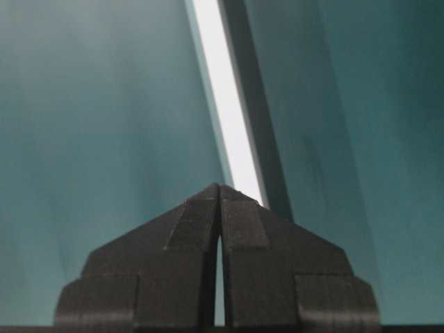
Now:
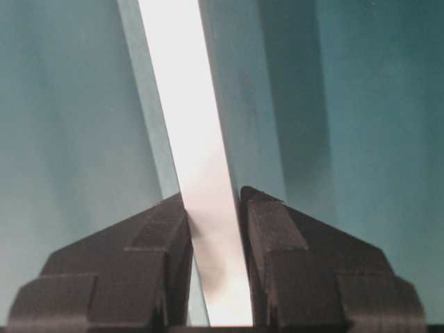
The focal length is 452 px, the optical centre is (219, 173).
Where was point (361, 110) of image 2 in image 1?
[416, 154]
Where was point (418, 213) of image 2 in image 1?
out of view
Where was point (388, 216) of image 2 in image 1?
out of view
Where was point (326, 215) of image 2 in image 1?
[394, 256]
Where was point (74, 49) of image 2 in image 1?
[168, 115]
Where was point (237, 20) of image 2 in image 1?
[299, 85]
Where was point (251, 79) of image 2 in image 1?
[314, 132]
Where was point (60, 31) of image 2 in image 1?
[158, 102]
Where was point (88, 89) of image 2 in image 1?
[178, 147]
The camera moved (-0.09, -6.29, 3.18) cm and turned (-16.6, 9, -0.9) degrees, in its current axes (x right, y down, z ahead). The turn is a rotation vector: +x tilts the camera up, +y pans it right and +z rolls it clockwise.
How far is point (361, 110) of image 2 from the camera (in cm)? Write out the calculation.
Match in image 1: (416, 154)
Lens distortion: small
Corrected for the turn = (416, 154) rotated by (16.6, -9, 0.9) degrees = (345, 25)
Parallax in y = 25 - 110 = -85 px
Pixels from centre = 25 - 173 = -148 px
Depth = (focal length * move down - pixels from centre * move ahead) / parallax = (452 * (-6.29) - (-148) * 3.18) / (-85) = (-2843.08 - (-470.64)) / (-85) = -2372.44 / (-85) = 27.9 cm
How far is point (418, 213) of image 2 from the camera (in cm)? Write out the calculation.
Match in image 1: out of view, so can't triangulate
Estimated depth ≈ 29.9 cm
